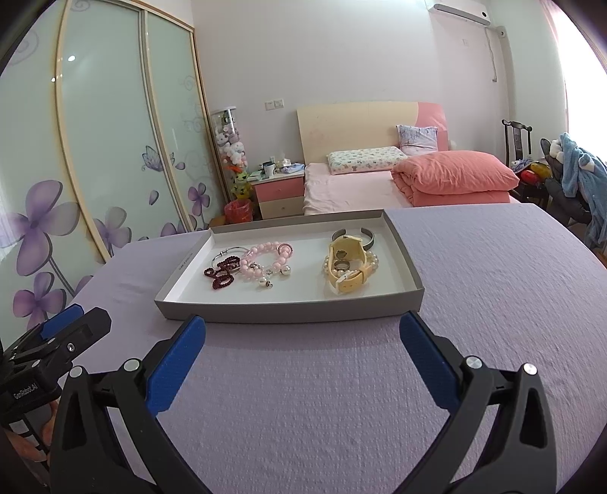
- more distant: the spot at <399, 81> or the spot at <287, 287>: spot at <399, 81>
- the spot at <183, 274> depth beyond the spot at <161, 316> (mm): 51
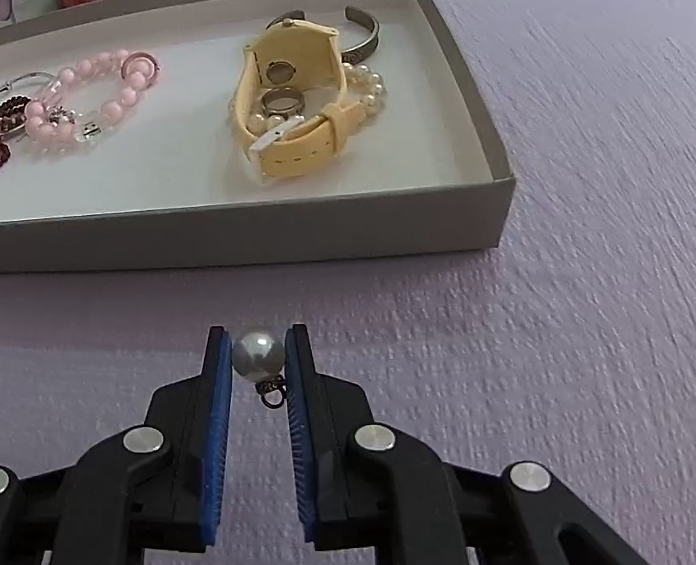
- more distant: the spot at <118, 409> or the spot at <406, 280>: spot at <406, 280>
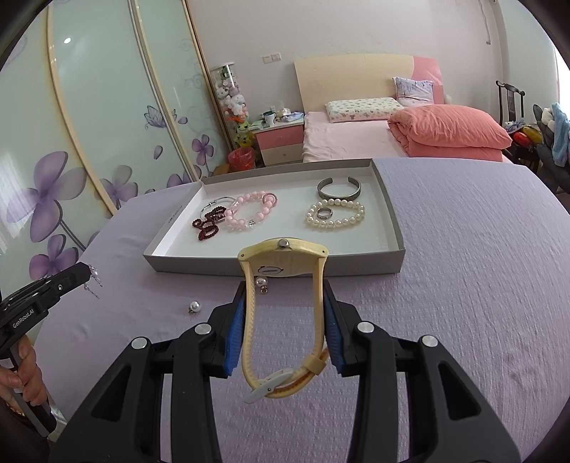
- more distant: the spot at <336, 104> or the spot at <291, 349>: spot at <336, 104>
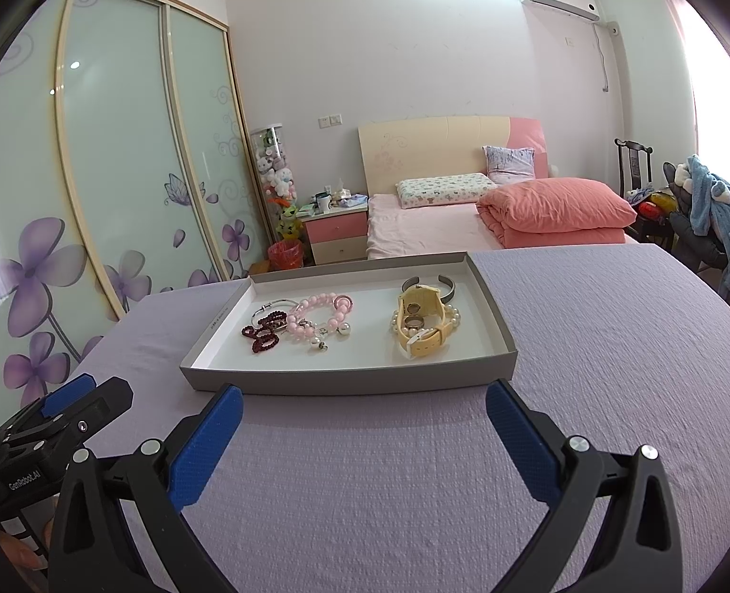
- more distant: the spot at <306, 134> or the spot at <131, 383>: spot at <306, 134>
